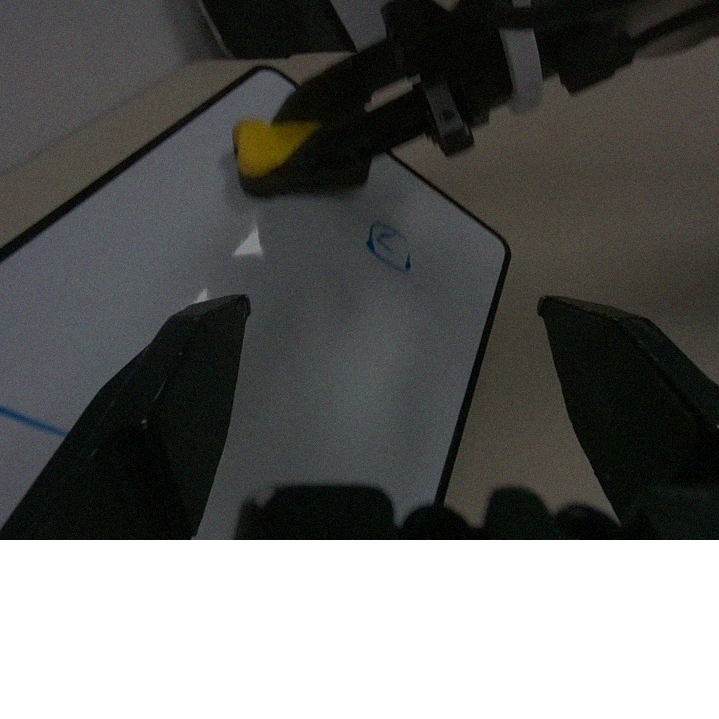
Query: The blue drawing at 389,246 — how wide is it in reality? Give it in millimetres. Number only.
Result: 28
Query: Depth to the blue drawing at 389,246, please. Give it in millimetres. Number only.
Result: 245
